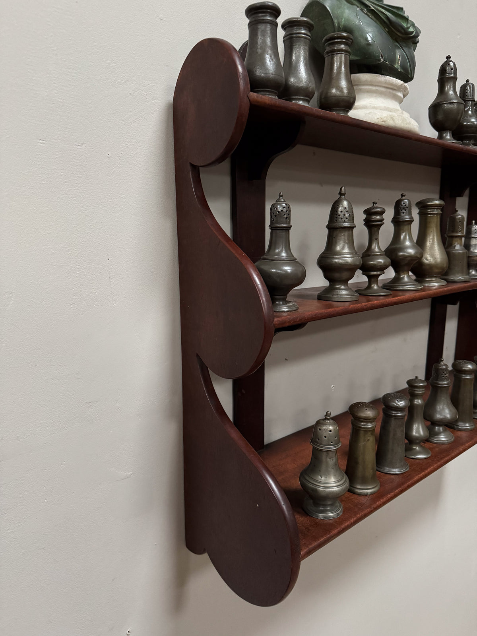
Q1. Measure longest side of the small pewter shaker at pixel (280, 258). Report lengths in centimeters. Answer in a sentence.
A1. My estimate is 12.2 cm.

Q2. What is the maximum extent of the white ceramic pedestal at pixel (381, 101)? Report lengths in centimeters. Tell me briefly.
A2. About 10.3 cm, I think.

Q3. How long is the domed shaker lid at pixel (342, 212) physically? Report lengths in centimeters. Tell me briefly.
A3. Looks like 4.7 cm.

